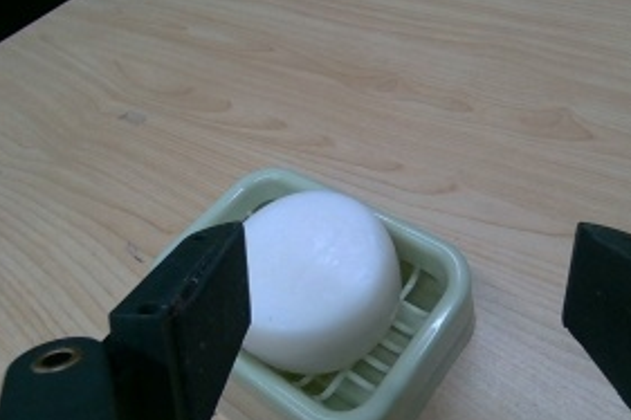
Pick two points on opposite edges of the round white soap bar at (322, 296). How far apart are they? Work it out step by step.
True size ≈ 6.6 cm
Endpoints: (322, 192), (322, 371)
Apparent size = 371 - 192 = 179 px
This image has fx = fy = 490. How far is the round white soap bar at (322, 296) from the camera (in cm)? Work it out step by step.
Depth = focal length · true size / apparent size = 490 · 6.6 / 179 = 18.1 cm
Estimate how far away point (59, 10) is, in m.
0.467
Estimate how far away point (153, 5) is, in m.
0.435
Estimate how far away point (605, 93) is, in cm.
27.0
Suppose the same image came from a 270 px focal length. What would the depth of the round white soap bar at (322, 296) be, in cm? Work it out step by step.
Depth = focal length · true size / apparent size = 270 · 6.6 / 179 = 10.0 cm
